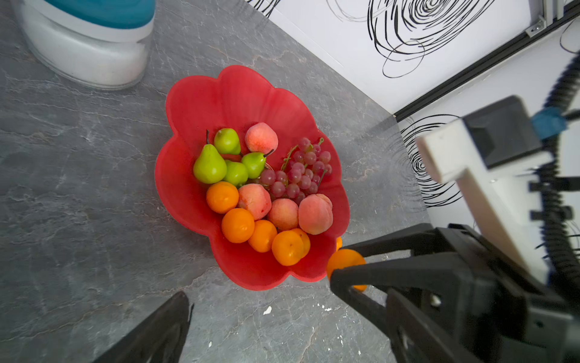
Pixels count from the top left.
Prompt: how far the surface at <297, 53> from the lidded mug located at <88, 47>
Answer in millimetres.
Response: around 403 millimetres

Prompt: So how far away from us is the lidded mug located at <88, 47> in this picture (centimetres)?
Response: around 15.8 centimetres

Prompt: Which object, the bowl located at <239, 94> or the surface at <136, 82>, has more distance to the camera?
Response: the bowl located at <239, 94>

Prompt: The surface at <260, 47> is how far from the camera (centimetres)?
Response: around 38.6 centimetres

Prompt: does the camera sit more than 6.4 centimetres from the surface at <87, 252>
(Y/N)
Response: Y

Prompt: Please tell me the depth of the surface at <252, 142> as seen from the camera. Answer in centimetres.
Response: around 25.6 centimetres

